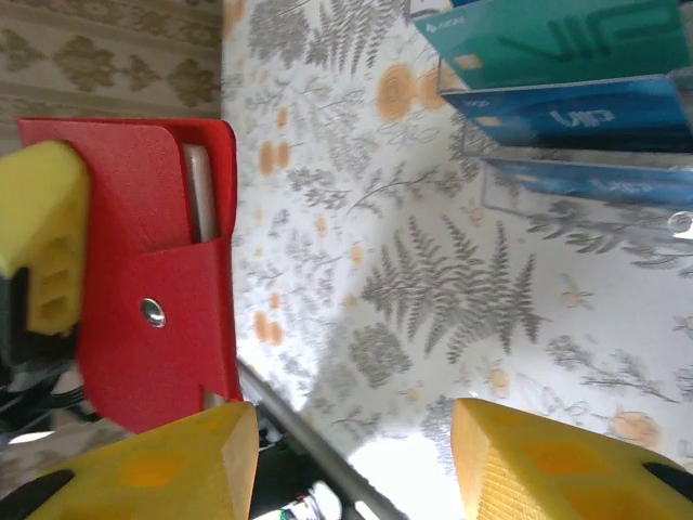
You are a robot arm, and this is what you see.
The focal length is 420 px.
> Along the viewing direction, how far away is point (649, 316)?
A) 19 cm B) 39 cm
A)
> In three-dimensional space, how far apart are point (649, 316) and point (538, 79)?
A) 33 cm B) 20 cm C) 12 cm
C)
> i need the depth for point (373, 297)
A) 49 cm B) 35 cm C) 70 cm D) 100 cm
B)
> What is the distance between the camera and point (635, 40)?
A) 13 cm B) 7 cm
A)
> I want to know how far point (654, 337) is from the camera.
A) 194 cm B) 41 cm C) 19 cm D) 89 cm
C)
> What's the distance between point (569, 184) and point (654, 337)?
A) 18 cm B) 12 cm C) 8 cm D) 5 cm
C)
> Where along the depth axis is point (569, 184), counting from the camera?
A) 4 cm B) 2 cm C) 19 cm D) 9 cm
C)
> What's the z-distance of point (604, 273) from the camera?
A) 20 cm B) 38 cm C) 70 cm
A)
